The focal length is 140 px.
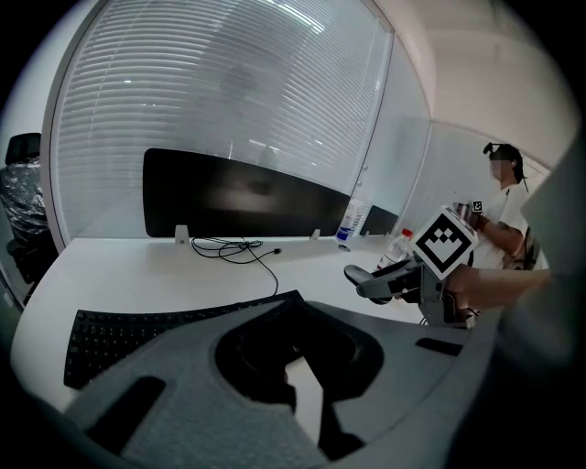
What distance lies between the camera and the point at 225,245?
409 mm

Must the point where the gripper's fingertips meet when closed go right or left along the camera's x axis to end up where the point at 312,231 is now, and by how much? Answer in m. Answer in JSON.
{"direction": "right", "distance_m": 0.080}

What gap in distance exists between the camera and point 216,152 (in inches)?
12.95

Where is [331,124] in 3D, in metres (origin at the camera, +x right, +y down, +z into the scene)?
(0.157, -0.457, 0.473)

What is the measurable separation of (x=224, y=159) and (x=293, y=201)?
0.269 meters

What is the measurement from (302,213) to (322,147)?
0.288 m

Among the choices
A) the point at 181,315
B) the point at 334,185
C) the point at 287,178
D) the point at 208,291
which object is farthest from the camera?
the point at 334,185

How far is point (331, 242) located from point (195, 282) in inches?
24.93

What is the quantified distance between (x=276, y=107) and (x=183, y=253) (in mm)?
516

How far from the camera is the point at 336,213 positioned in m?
0.681

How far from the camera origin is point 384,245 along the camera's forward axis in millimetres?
1007

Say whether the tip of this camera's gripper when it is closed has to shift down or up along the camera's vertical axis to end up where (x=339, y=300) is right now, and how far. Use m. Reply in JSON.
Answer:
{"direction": "down", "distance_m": 0.123}

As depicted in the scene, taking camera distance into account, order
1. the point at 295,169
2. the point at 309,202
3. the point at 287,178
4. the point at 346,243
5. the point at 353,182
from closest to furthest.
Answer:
1. the point at 287,178
2. the point at 295,169
3. the point at 309,202
4. the point at 353,182
5. the point at 346,243

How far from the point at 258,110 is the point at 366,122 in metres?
0.583

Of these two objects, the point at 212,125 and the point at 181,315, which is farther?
the point at 212,125

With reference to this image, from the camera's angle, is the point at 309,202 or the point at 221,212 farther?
the point at 309,202

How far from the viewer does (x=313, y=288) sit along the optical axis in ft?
1.182

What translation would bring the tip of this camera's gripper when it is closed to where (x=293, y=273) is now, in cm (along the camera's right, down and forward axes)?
(-1.0, 6.1, 28.7)

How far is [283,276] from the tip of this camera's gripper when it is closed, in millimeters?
272

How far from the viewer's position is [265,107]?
0.332m

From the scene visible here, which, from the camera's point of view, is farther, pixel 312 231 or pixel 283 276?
pixel 312 231

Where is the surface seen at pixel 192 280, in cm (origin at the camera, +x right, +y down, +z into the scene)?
(-22.1, 10.1, 25.5)

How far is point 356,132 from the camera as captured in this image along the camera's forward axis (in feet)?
1.826

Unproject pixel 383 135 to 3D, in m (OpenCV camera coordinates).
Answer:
(0.545, -0.609, 0.652)

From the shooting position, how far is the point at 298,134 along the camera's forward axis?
428mm

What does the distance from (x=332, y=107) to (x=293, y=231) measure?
54.9cm

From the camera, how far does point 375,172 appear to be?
0.762 meters
